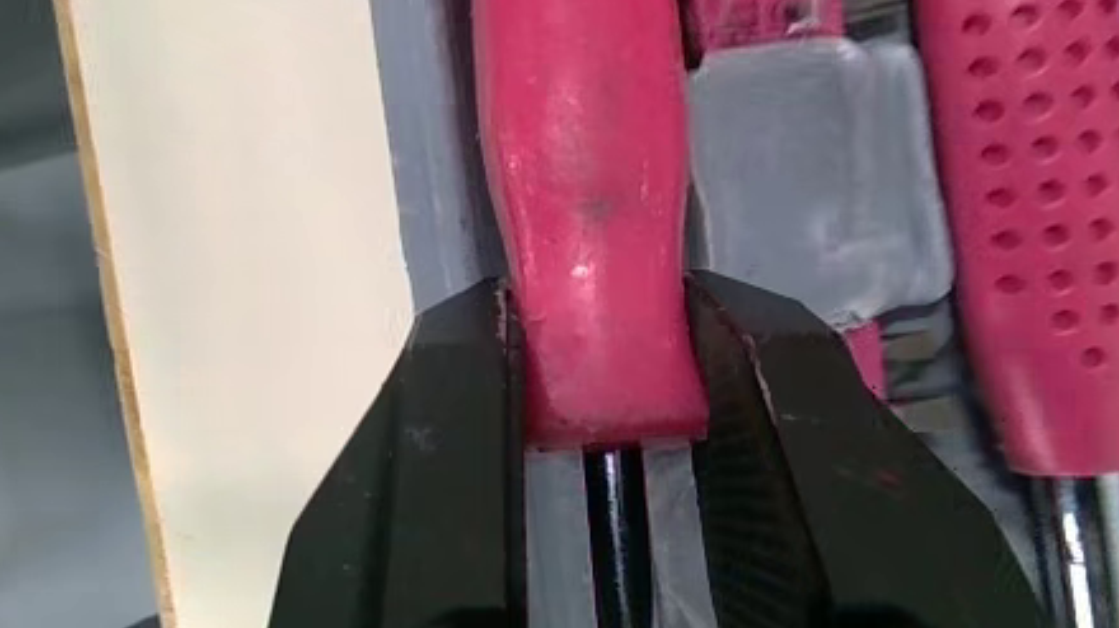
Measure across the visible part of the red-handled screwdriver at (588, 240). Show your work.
Actual size: about 1.7 cm
Edge pixels: (507, 247), (682, 233)
Size in the image = sqrt((682 - 507)^2 + (247 - 233)^2) = 176 px
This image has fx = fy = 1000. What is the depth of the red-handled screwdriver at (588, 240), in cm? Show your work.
Distance from the camera = focal length * actual size / size in the image = 1000 * 1.7 / 176 = 9.7 cm
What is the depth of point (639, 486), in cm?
9.5
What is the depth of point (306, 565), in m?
0.064
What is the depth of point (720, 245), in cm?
10.8
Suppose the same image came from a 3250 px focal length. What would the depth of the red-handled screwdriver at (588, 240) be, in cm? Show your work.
Distance from the camera = focal length * actual size / size in the image = 3250 * 1.7 / 176 = 31.4 cm
